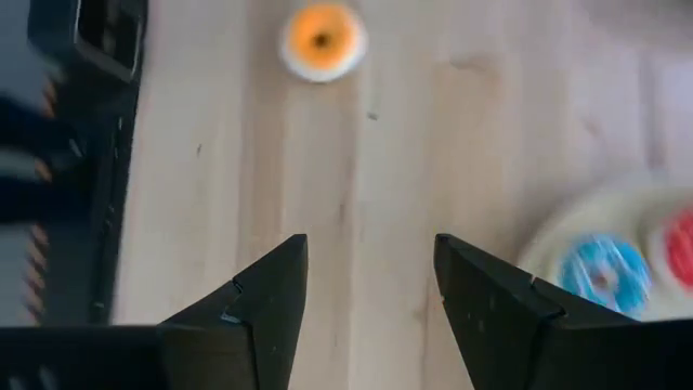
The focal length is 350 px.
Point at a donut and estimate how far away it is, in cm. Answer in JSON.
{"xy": [323, 42], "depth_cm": 21.2}
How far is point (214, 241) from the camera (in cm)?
21.5
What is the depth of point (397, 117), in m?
0.221
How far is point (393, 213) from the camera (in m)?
0.214
